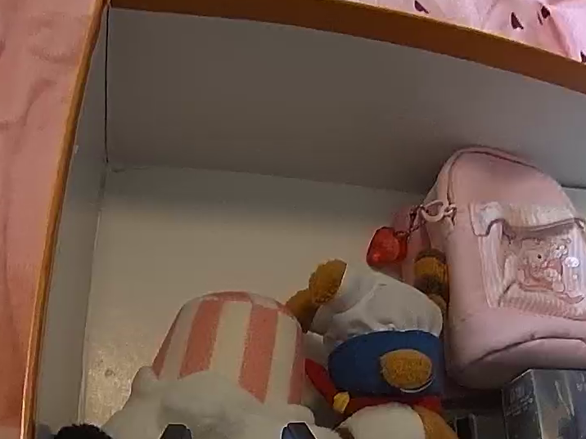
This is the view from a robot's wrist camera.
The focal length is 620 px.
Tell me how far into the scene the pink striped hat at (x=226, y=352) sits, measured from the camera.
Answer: Depth: 19.6 cm.
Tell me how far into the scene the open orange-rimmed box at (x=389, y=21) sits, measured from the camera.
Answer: Depth: 22.2 cm.
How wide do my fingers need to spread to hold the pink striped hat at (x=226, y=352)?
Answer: Around 4.7 cm, I'd say.
